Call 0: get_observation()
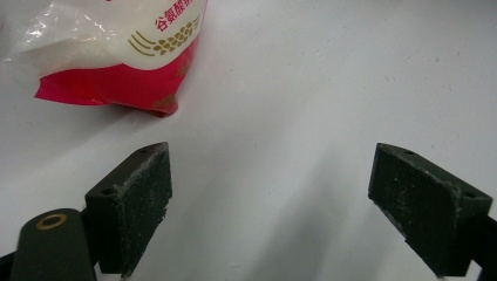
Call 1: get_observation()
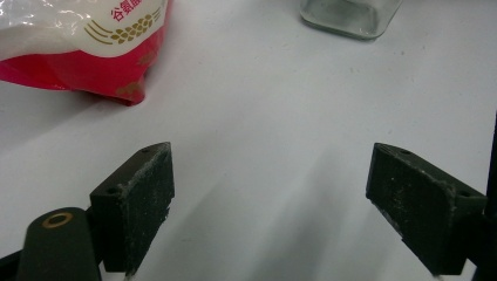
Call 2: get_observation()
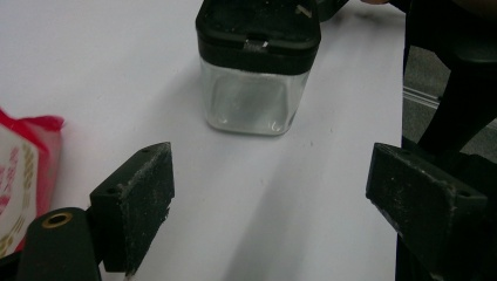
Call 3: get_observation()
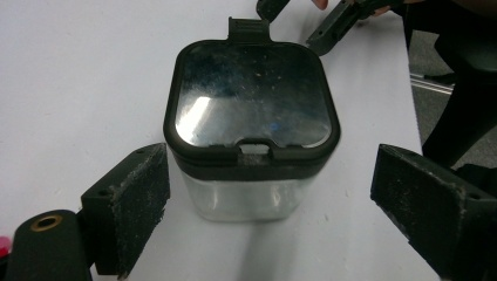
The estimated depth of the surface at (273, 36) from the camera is eleven inches.
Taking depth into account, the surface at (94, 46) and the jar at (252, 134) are ten inches apart.
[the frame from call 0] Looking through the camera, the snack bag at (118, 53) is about four inches away.
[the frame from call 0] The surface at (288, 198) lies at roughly five inches from the camera.
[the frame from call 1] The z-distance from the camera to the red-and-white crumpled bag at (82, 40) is four inches.
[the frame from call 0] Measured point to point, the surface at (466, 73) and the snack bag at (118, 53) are nine inches apart.
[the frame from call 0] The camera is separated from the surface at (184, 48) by five inches.
